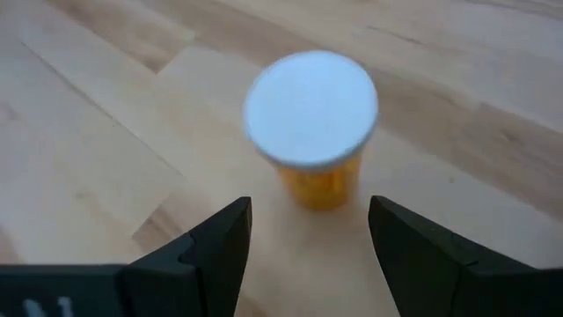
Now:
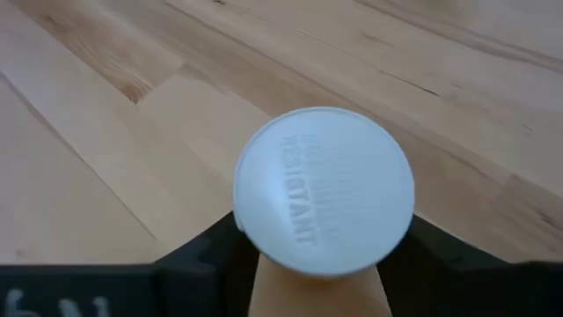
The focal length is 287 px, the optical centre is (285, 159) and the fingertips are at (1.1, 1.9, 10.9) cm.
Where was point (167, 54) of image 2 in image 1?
[181, 30]
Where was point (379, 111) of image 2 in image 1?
[366, 60]
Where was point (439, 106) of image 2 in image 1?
[421, 52]
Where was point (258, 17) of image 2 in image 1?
out of view
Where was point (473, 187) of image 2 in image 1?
[447, 115]
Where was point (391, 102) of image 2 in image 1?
[378, 52]
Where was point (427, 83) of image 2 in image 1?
[411, 33]
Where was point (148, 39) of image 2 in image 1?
[162, 18]
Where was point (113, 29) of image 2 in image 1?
[133, 14]
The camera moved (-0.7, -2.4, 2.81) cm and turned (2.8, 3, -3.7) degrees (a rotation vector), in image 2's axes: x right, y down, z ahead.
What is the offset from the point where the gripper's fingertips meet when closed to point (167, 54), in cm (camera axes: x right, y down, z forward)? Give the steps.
Same point in image 1: (181, 30)
Lens distortion: small
Corrected for the turn = (181, 30) rotated by (-2.8, -3, 3.7) degrees = (174, 37)
Parallax in y = 37 − 54 = -17 px
Pixels from centre = 37 − 159 = -122 px
Depth = (focal length × move down − pixels from centre × move ahead) ÷ parallax = (287 × (-2.4) − (-122) × 2.81) ÷ (-17) = (-688.8 − (-342.82)) ÷ (-17) = -345.98 ÷ (-17) = 20.4 cm
Right of the camera ≈ -8.5 cm
Down from the camera ≈ -7.6 cm
Offset = (right, down, depth) − fingertips = (-8.5, -7.6, 20.4) − (1.1, 1.9, 10.9) = (-9.6, -9.5, 9.5) cm
Would the fingertips close on that exact spot? no
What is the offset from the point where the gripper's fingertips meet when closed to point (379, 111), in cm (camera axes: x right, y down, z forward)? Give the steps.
Same point in image 1: (366, 60)
Lens distortion: small
Corrected for the turn = (366, 60) rotated by (-2.8, -3, 3.7) degrees = (354, 81)
Parallax in y = 81 − 111 = -30 px
Pixels from centre = 81 − 159 = -78 px
Depth = (focal length × move down − pixels from centre × move ahead) ÷ parallax = (287 × (-2.4) − (-78) × 2.81) ÷ (-30) = (-688.8 − (-219.18)) ÷ (-30) = -469.62 ÷ (-30) = 15.7 cm
Right of the camera = (x − centre x) × depth ÷ focal length = (379 − 285) × 15.7 ÷ 287 = 5.1 cm
Down from the camera = (y − centre y) × depth ÷ focal length = (111 − 159) × 15.7 ÷ 287 = -2.6 cm
Offset = (right, down, depth) − fingertips = (5.1, -2.6, 15.7) − (1.1, 1.9, 10.9) = (4.0, -4.5, 4.8) cm
Would the fingertips close on that exact spot? no
